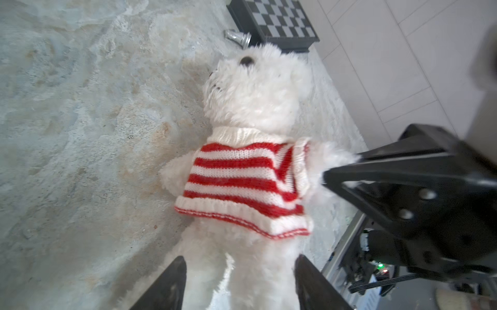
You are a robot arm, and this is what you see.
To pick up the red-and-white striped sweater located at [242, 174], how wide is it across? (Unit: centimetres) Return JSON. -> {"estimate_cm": 7.7}
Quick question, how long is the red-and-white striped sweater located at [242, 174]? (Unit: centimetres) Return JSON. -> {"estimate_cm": 10.9}
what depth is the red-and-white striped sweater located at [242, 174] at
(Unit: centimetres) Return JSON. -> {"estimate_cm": 14.9}
